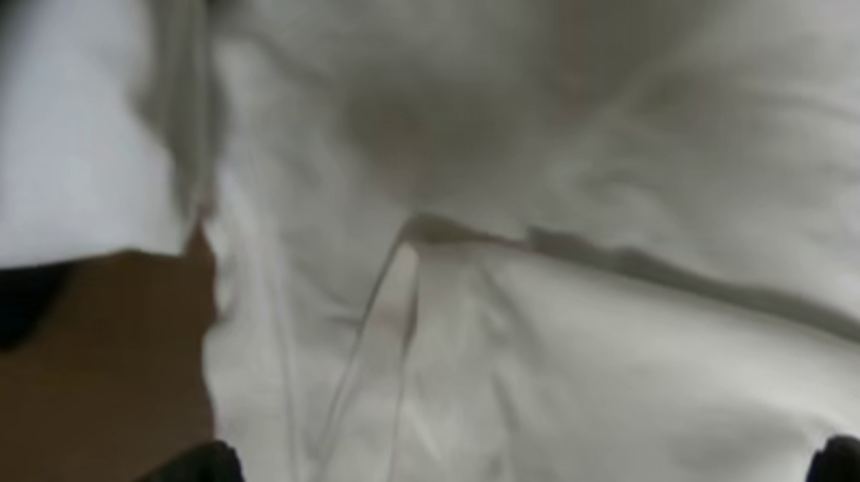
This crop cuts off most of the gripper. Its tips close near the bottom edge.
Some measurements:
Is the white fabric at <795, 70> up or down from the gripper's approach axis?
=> up
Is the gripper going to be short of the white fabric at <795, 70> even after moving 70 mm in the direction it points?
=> yes
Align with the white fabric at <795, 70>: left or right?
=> right
